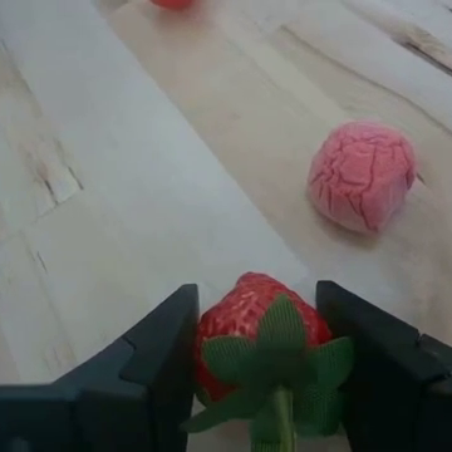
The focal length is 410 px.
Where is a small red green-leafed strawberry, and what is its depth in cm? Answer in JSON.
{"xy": [271, 362], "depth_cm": 8.2}
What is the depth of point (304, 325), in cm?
8.4
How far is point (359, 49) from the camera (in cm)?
14.5
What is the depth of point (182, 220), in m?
0.131
